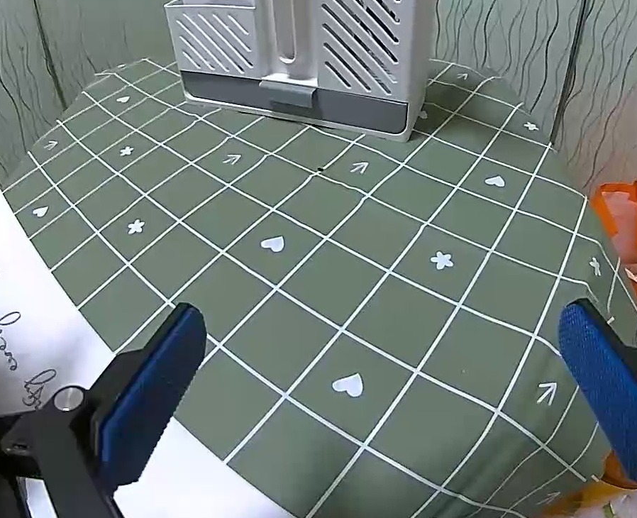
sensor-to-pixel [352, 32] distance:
0.301 metres
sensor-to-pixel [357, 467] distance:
0.196 metres
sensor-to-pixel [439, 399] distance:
0.214 metres
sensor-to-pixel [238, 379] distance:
0.231 metres
